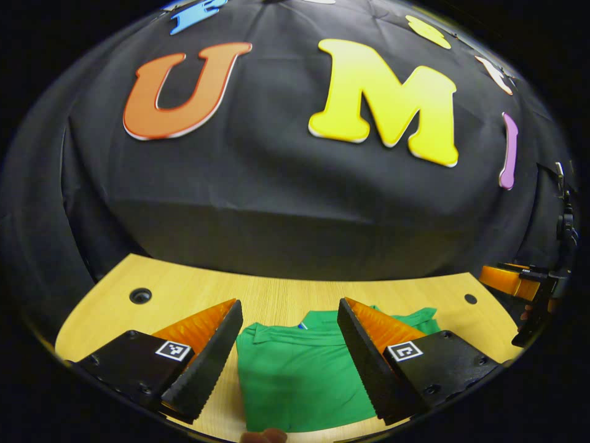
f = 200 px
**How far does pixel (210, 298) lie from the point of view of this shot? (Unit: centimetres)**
about 32.2 centimetres

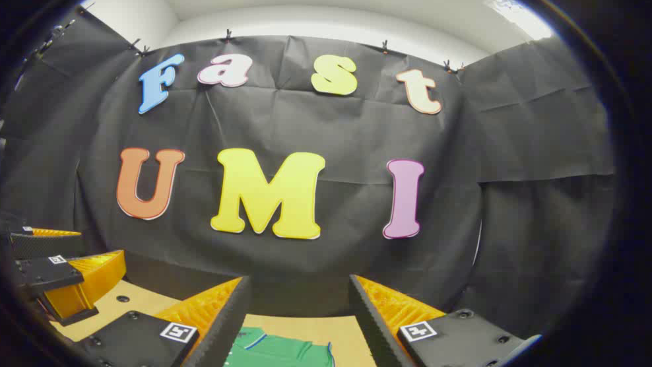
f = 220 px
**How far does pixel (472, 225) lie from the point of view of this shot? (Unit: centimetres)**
about 75.8 centimetres

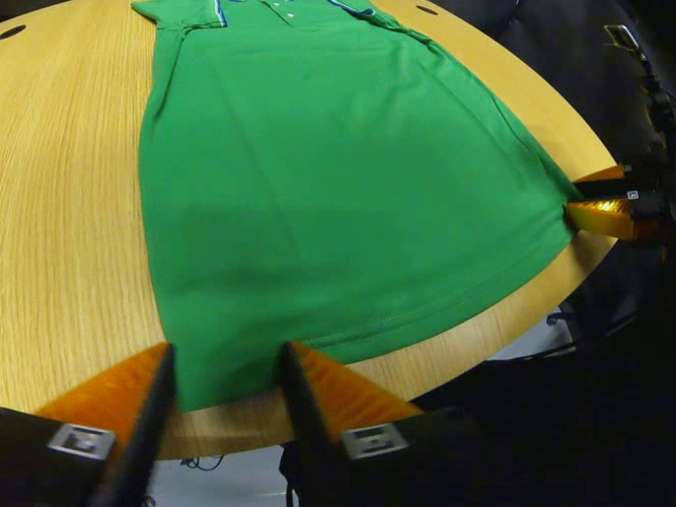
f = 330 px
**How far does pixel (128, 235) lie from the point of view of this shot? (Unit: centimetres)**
about 13.9 centimetres

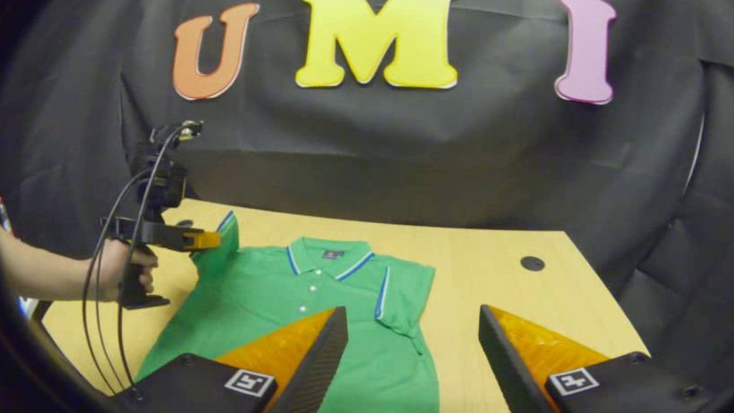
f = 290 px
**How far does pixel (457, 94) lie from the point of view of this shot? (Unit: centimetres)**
about 50.7 centimetres

